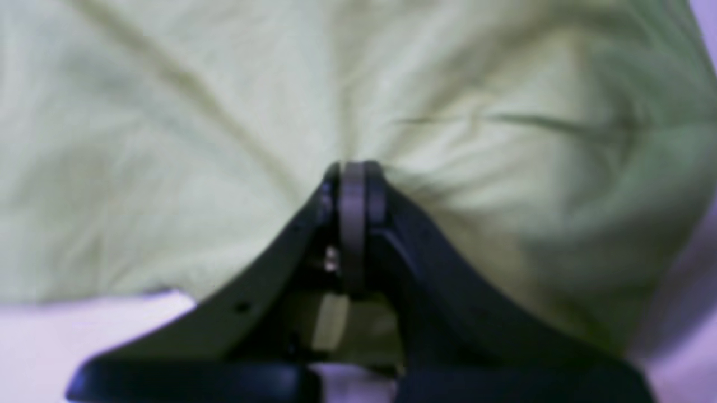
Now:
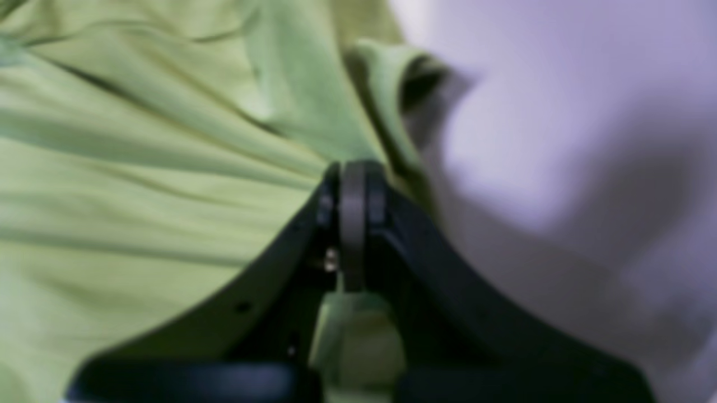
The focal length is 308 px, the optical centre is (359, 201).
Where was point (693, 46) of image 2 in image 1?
out of view
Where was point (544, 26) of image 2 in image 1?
out of view
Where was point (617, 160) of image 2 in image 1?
out of view
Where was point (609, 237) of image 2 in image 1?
out of view
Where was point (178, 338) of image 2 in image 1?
on the gripper
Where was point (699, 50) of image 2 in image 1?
out of view
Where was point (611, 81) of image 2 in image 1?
out of view
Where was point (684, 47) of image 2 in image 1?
out of view
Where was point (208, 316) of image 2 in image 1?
on the gripper
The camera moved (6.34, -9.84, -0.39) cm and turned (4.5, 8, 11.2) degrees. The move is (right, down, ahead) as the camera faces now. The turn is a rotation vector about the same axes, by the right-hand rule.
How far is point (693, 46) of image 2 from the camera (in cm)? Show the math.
In image 1: out of view, so can't triangulate
Estimated depth ≈ 13.2 cm
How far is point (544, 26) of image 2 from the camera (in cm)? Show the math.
In image 1: out of view, so can't triangulate
Estimated depth ≈ 13.0 cm
